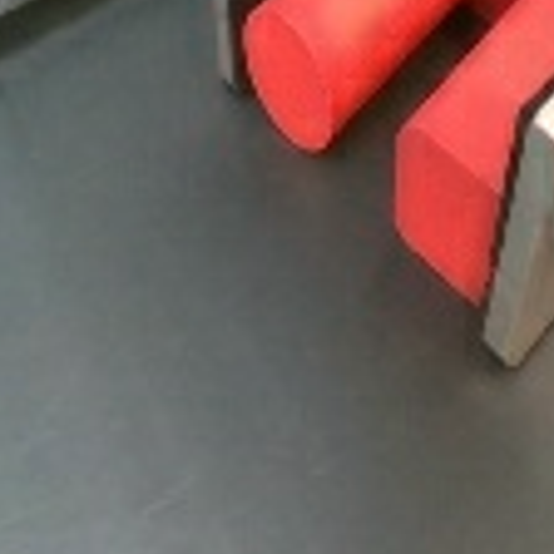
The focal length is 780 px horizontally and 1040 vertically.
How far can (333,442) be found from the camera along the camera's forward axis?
129 mm

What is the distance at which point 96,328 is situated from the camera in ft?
0.467

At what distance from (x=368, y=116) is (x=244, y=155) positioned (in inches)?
1.05

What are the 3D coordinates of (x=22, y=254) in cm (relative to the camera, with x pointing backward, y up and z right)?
(-15.1, 0.3, -4.8)

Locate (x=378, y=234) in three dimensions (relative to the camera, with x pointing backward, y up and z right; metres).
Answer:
(-0.148, 0.006, 0.020)

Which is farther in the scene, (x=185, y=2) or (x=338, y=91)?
(x=185, y=2)

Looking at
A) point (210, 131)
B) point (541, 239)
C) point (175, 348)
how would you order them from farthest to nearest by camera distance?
point (210, 131), point (175, 348), point (541, 239)

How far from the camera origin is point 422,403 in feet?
0.430

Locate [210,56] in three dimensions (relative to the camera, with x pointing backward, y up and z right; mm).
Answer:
(-173, 36, -14)

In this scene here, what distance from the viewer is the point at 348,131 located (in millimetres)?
161

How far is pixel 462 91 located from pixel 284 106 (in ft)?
0.121

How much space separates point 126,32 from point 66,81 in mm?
16

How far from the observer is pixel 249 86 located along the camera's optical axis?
0.167 metres

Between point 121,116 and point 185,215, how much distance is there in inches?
1.01

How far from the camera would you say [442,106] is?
0.139 m

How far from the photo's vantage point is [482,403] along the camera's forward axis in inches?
5.13

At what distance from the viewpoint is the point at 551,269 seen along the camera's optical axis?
0.123 meters

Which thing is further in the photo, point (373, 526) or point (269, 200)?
point (269, 200)

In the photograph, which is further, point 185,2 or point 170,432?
point 185,2

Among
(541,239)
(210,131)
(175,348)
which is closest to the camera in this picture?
(541,239)

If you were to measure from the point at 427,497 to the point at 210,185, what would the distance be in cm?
6.4

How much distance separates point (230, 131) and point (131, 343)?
4.2cm

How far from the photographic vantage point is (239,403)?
13.3 centimetres
